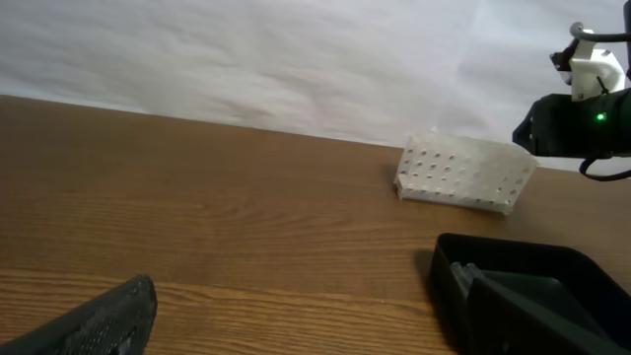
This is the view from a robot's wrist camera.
Compare the depth of the surface at x=212, y=87 and the rack near x=461, y=173; which is closer to the camera?
=> Of the rack near x=461, y=173 and the surface at x=212, y=87, the one nearer the lens is the rack near x=461, y=173.
Compare the depth of the surface at x=42, y=74 and the surface at x=264, y=252; which is closer to the camera?
=> Of the surface at x=264, y=252 and the surface at x=42, y=74, the one nearer the lens is the surface at x=264, y=252.
Compare the depth of the surface at x=485, y=158 and the surface at x=501, y=84; which is closer to the camera?
=> Of the surface at x=501, y=84 and the surface at x=485, y=158, the one nearer the lens is the surface at x=485, y=158.
Compare the depth of the surface at x=240, y=76 and the surface at x=184, y=336; which is closer to the camera?
=> Of the surface at x=184, y=336 and the surface at x=240, y=76, the one nearer the lens is the surface at x=184, y=336.
Give me the direct distance from the surface at x=264, y=252 to the rack near x=461, y=173.
=> The distance separating the surface at x=264, y=252 and the rack near x=461, y=173 is roughly 31.6 centimeters.
how far the surface at x=212, y=87 from the surface at x=485, y=158
=> The direct distance between the surface at x=212, y=87 and the surface at x=485, y=158 works out to 47.2 centimeters.
